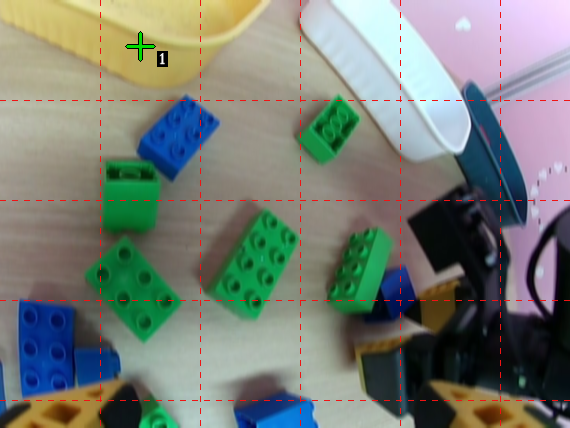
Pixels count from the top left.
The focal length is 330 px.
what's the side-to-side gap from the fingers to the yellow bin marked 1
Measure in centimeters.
7.9 cm left

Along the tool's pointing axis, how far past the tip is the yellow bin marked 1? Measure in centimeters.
12.8 cm

